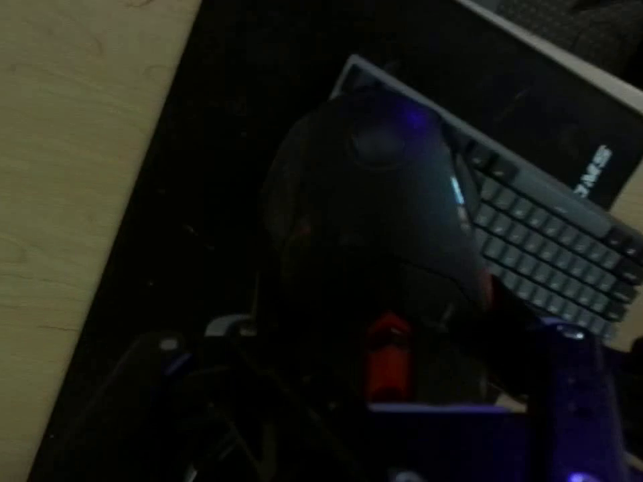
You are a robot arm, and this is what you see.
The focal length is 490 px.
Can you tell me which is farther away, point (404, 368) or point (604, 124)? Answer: Point (604, 124).
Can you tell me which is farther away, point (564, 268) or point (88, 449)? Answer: Point (564, 268).
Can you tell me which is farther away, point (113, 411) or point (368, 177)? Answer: Point (368, 177).
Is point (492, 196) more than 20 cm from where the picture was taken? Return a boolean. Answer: True
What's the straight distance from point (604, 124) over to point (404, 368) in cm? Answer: Around 39.7 cm.
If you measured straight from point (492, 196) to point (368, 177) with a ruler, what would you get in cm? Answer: Around 30.0 cm.
